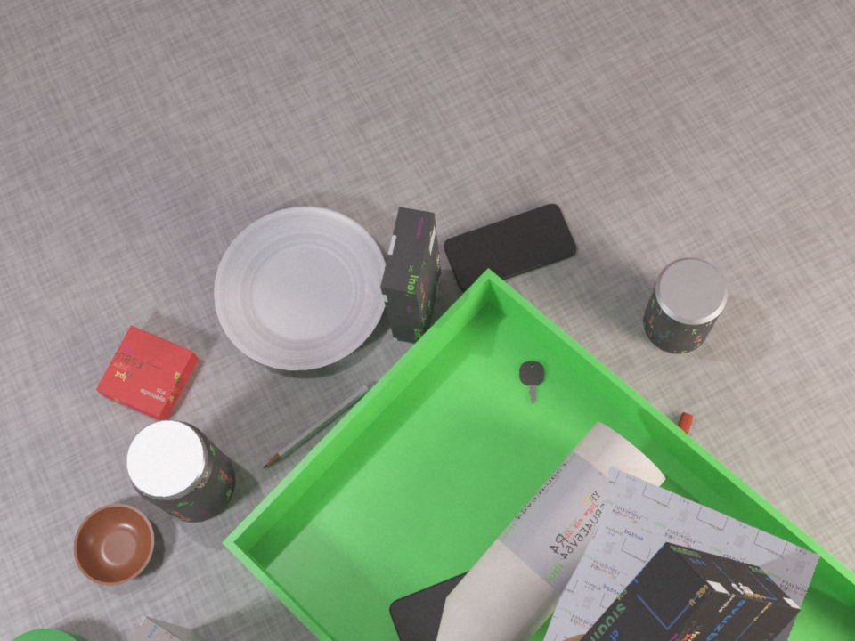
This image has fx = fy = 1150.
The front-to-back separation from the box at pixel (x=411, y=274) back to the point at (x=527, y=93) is 0.25 metres.
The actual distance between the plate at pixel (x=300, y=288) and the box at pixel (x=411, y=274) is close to 0.22 metres.
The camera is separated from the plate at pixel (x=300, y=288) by 1.32 metres.
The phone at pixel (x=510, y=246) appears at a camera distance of 1.32 metres.
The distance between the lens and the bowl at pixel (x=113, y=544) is 1.23 metres.
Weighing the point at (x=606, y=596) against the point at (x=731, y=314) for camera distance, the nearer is the point at (x=606, y=596).
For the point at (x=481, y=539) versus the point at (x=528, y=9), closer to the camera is the point at (x=481, y=539).
